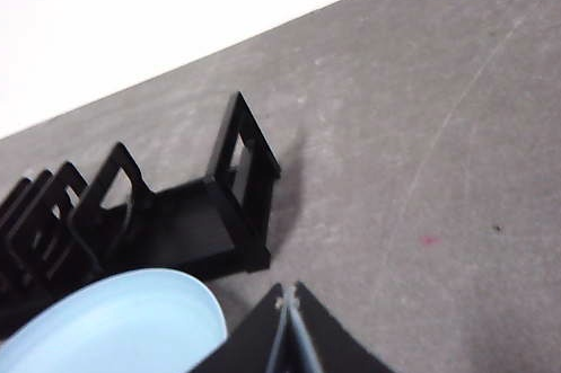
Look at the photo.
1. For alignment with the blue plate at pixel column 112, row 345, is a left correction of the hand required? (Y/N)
Y
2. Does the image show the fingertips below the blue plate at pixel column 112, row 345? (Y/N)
N
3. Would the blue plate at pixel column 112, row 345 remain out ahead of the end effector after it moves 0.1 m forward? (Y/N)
Y
